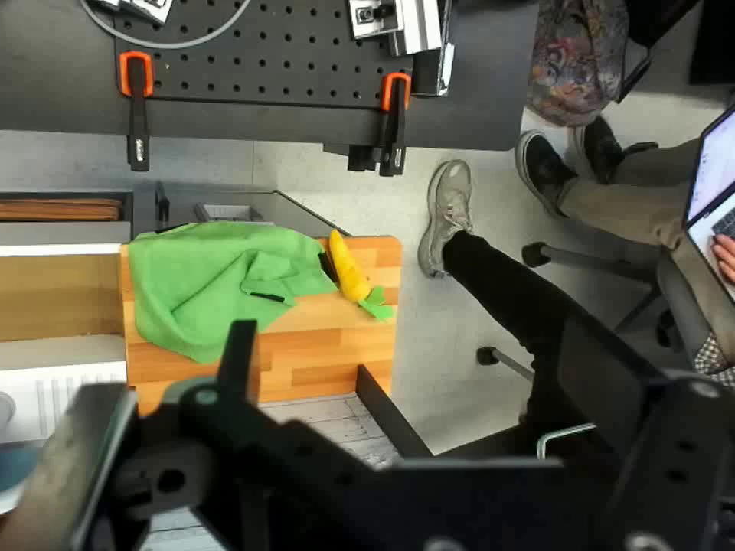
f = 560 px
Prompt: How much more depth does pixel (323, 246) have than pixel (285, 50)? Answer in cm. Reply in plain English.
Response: Something like 20.1 centimetres.

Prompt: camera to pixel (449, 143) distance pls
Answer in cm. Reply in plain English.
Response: Around 64.1 centimetres.

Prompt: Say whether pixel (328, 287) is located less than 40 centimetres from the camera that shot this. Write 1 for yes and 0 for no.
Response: 0

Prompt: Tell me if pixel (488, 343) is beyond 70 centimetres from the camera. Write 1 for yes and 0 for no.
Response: 1

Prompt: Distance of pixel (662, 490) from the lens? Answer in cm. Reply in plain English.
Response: Its depth is about 8.4 centimetres.

